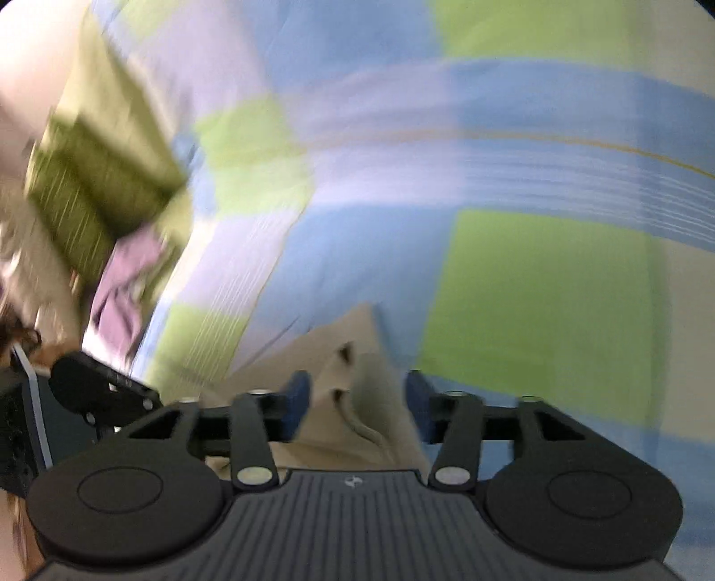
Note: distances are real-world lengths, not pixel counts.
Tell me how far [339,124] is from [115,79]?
423 mm

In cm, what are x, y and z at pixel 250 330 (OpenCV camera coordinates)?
(-8.7, 2.5, 27.9)

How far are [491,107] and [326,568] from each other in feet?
0.932

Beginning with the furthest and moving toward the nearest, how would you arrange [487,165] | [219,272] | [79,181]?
[79,181] → [219,272] → [487,165]

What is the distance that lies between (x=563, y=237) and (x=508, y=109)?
0.357ft

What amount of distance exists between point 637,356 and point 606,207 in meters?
0.113

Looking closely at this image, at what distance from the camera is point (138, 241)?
0.488m

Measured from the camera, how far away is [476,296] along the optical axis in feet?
0.683

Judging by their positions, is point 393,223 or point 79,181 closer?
point 393,223

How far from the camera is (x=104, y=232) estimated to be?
24.42 inches

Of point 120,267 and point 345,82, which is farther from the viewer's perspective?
point 120,267

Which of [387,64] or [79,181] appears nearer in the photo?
[387,64]

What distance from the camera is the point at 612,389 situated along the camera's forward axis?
0.467 ft

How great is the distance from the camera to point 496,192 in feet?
0.769

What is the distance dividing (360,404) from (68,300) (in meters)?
0.796

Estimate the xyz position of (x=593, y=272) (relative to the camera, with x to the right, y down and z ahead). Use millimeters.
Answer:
(157, -19, 177)

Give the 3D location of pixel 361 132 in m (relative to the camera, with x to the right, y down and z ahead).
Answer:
(0.009, -0.153, 0.276)

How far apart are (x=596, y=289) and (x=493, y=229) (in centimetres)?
8.7

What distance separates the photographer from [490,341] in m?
0.191

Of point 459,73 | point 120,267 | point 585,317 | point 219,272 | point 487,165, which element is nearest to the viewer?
point 585,317

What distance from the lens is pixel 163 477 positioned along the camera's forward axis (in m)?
0.051

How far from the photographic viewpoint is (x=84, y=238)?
0.565 metres

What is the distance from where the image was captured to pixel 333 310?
25.2 cm
